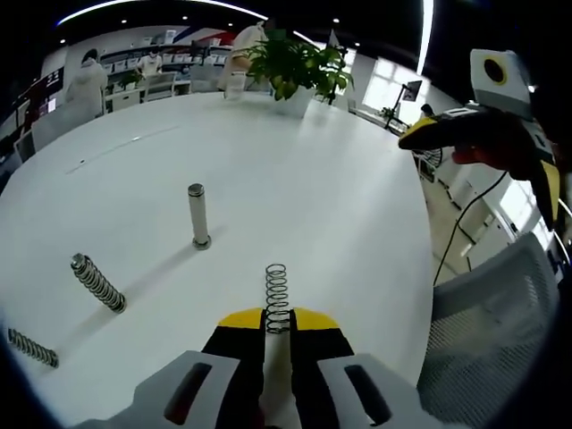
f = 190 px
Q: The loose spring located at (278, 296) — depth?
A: ~0.137m
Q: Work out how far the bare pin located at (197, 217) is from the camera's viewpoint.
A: ~0.131m
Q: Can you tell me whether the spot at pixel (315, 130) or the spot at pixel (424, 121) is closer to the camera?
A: the spot at pixel (424, 121)
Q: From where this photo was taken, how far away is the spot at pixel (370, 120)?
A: ~2.590m
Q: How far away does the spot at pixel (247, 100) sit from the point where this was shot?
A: ~0.753m
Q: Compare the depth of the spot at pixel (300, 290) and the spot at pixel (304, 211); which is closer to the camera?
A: the spot at pixel (300, 290)
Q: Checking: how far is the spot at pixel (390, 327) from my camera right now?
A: ~0.129m
